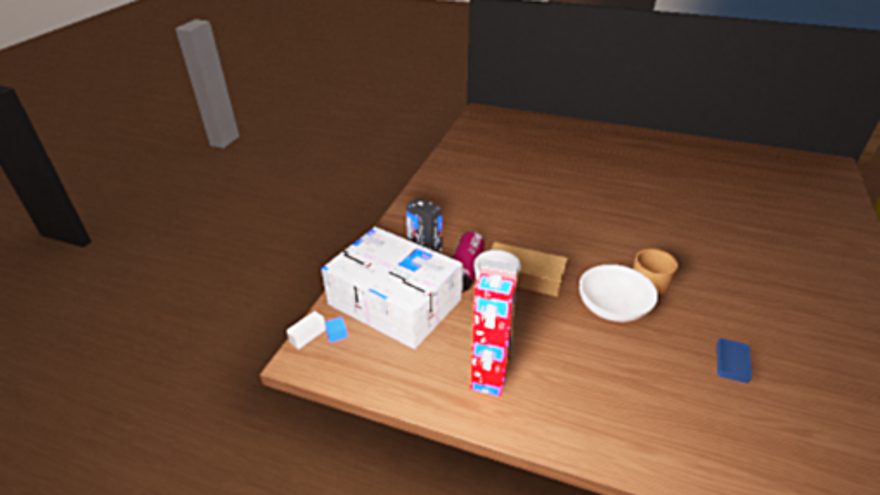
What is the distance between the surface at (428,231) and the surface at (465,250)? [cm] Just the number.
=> 8.6
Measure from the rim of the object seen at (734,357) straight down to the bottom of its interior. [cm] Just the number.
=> 0.8
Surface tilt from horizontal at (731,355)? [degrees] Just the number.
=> 1
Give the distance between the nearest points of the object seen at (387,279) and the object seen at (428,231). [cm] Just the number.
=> 7.2
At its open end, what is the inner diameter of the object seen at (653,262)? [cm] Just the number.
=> 7.0
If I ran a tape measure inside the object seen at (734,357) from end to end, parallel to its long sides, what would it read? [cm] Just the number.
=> 7.4
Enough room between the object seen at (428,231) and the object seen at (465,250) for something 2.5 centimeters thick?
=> yes
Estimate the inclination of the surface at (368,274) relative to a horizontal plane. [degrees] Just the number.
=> 0
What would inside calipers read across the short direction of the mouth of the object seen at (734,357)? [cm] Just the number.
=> 4.3
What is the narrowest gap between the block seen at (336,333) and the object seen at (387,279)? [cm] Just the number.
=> 2.8
